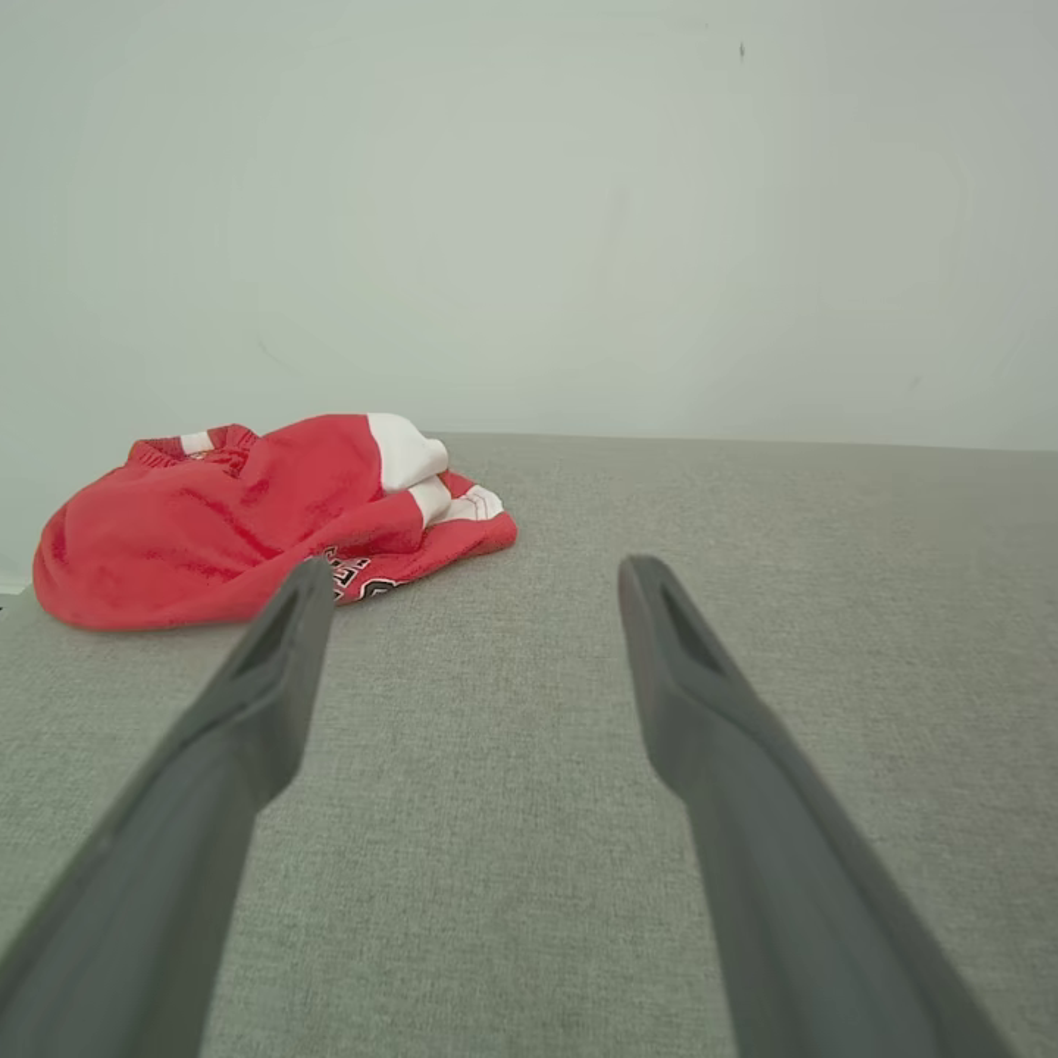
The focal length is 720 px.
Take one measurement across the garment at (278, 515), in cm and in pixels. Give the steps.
True size ≈ 23.4 cm
Endpoints: (34, 555), (478, 484)
Apparent size = √((478 − 34)² + (555 − 484)²) = 450 px
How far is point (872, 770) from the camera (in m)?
0.239
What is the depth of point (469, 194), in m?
0.578
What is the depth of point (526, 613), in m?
0.311
